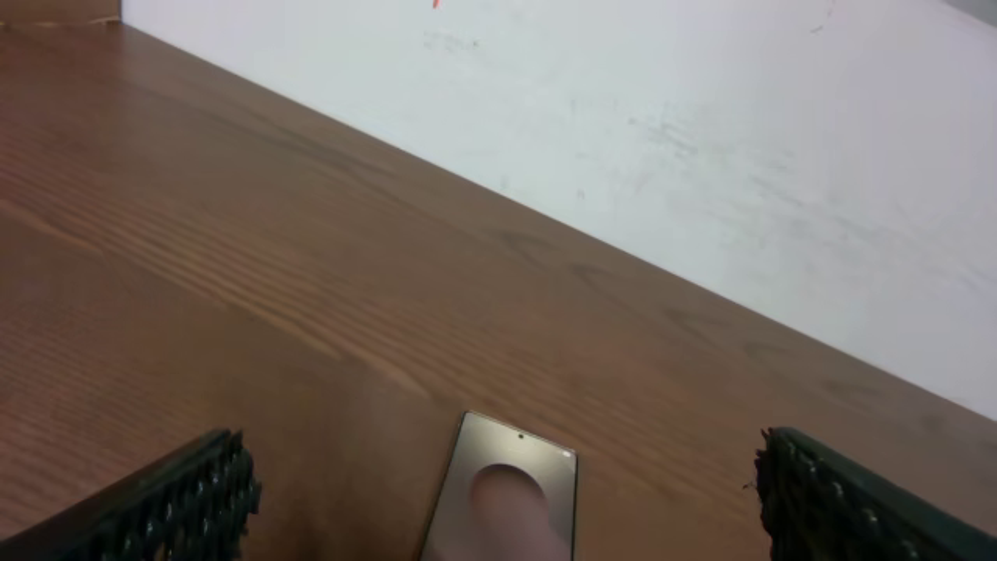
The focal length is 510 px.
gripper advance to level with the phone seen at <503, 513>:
117 millimetres
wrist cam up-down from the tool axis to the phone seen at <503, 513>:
down by 158 millimetres
